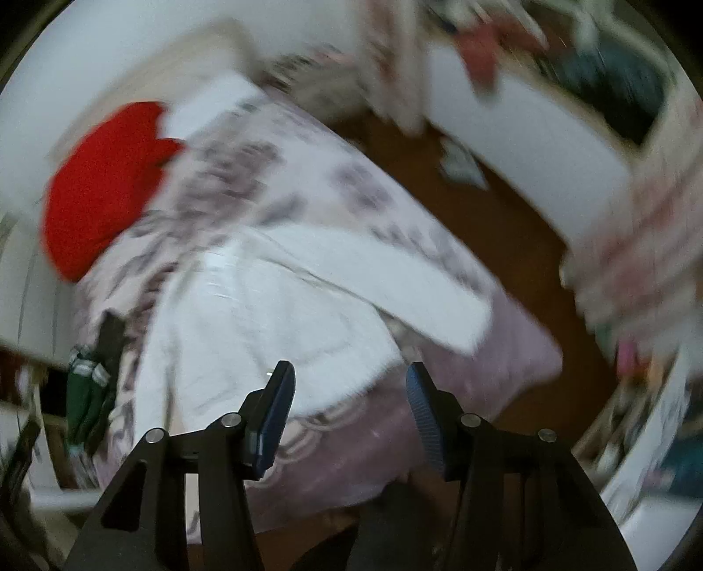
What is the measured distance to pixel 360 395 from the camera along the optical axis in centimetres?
56.2

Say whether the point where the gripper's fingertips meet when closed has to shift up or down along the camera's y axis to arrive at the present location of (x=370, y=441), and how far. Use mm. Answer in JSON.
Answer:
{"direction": "down", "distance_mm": 272}

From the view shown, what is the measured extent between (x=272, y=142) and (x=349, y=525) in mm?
1593

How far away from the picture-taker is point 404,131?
158.6 cm

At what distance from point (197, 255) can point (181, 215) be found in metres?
0.270

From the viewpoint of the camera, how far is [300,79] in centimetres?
125.7

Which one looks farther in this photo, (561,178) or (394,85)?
(394,85)

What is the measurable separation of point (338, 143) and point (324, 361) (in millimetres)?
776

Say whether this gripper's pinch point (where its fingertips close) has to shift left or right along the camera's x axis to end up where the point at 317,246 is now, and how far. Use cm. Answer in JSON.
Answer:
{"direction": "left", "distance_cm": 7.9}

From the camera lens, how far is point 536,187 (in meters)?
1.108

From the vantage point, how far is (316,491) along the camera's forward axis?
0.516 metres

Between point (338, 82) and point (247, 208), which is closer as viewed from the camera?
point (247, 208)

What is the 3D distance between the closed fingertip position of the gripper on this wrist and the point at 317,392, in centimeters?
47.3

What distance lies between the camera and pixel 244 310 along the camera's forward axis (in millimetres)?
662

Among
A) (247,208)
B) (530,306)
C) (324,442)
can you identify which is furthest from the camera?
(530,306)

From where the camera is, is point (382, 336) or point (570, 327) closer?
point (382, 336)

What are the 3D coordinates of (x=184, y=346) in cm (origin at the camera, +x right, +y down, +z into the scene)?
(-44.5, 13.1, 63.4)

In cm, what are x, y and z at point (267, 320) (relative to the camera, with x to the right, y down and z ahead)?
(-19.7, 5.4, 64.2)

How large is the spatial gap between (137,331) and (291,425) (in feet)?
2.032

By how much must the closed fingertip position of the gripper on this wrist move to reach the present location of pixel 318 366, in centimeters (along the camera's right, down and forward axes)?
(-6.8, 11.3, 45.8)

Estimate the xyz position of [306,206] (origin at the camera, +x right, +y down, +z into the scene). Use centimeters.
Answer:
(-12.6, -28.0, 78.1)

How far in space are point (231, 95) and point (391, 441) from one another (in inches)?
65.45

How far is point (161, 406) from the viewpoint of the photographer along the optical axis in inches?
22.50

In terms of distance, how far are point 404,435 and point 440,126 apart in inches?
69.83

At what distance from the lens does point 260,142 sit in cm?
95.3

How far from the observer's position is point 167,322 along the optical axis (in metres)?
0.664

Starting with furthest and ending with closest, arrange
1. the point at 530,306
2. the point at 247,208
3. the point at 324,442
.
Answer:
1. the point at 530,306
2. the point at 247,208
3. the point at 324,442
